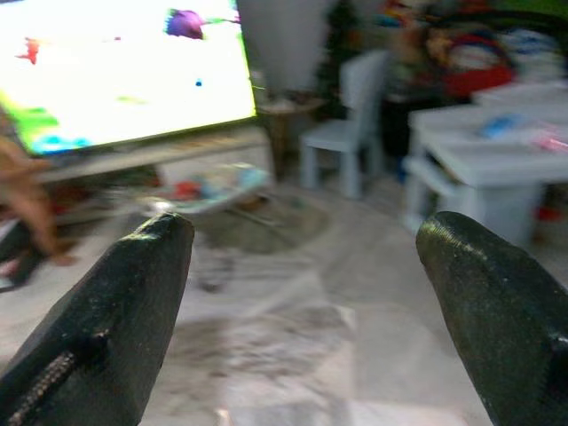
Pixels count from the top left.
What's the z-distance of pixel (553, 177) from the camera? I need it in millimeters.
About 896 millimeters from the camera.
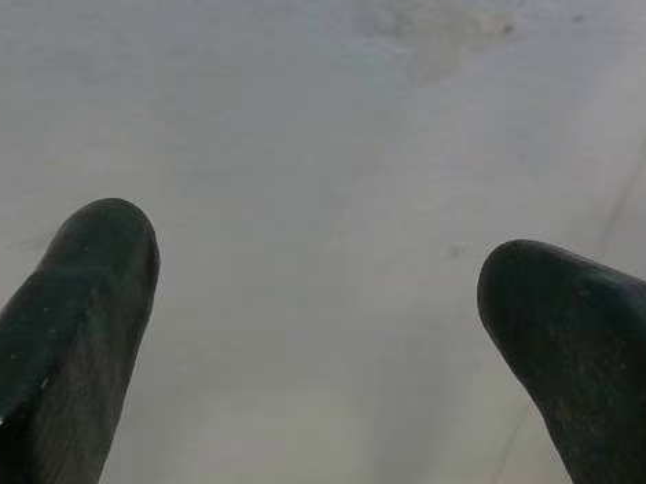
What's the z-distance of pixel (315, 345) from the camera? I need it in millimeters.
About 484 millimeters from the camera.
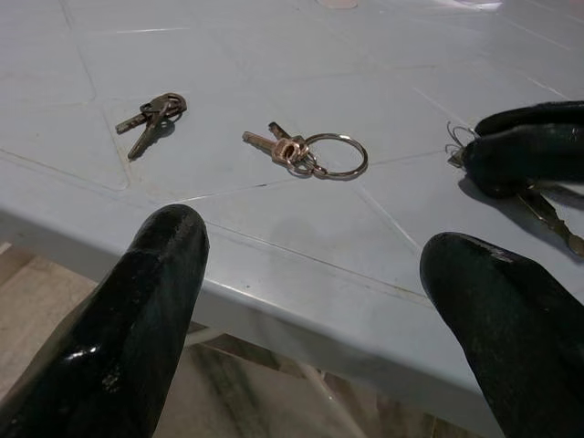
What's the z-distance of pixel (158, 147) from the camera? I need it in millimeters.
About 225 millimeters from the camera.
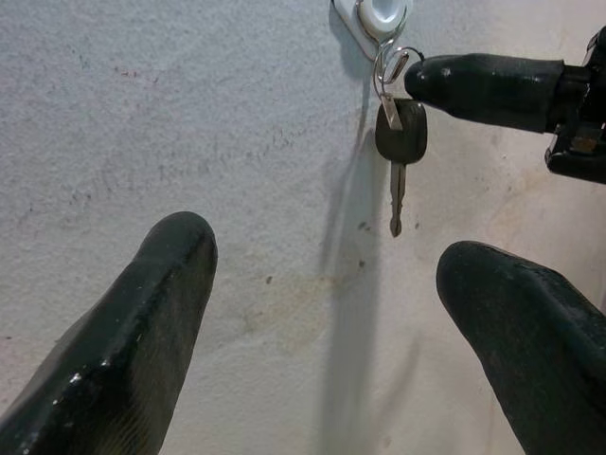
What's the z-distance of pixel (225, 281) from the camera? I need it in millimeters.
About 190 millimeters from the camera.
